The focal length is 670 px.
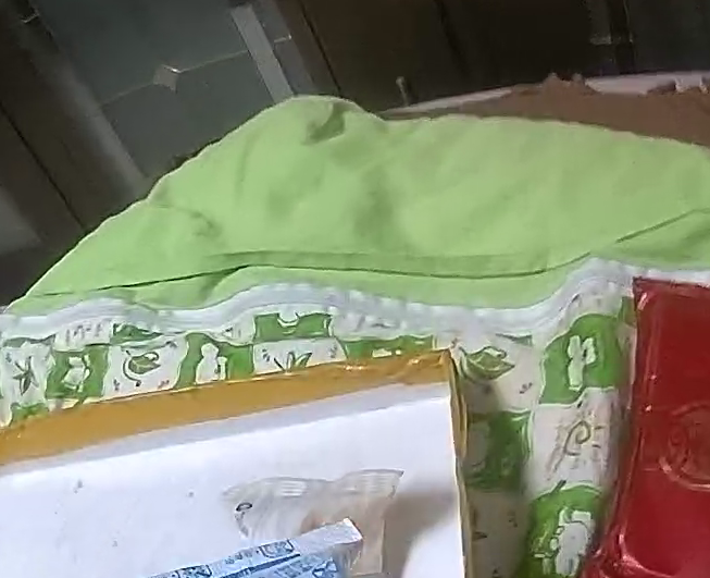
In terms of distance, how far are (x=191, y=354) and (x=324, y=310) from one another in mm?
81

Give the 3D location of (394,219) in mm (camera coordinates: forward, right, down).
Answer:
(361, 22, -38)

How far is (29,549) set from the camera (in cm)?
30.0

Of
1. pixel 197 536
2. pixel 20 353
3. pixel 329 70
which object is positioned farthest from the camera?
pixel 329 70

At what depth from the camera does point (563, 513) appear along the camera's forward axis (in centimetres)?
22.8

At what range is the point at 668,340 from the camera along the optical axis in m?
0.259

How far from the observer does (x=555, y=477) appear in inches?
9.50

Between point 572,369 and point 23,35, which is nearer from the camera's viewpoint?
point 572,369

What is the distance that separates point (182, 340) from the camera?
359mm

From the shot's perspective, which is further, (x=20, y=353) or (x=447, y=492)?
(x=20, y=353)

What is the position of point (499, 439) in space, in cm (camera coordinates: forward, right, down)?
(27.1, 6.2, 6.0)

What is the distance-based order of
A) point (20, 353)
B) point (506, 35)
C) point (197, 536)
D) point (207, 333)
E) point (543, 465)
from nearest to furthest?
point (543, 465)
point (197, 536)
point (207, 333)
point (20, 353)
point (506, 35)

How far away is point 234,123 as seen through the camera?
1125 millimetres

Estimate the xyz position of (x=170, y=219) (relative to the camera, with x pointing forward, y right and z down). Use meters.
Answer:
(0.411, -0.115, -0.046)

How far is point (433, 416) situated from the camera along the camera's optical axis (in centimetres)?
28.7

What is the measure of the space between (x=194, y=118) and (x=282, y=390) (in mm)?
941

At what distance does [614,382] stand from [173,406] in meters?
0.199

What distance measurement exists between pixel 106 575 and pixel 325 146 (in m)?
0.282

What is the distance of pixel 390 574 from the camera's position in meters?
0.240

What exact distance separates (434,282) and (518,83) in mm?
706

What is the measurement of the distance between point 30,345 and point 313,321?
0.644ft

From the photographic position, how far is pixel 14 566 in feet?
0.962

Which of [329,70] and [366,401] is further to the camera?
[329,70]
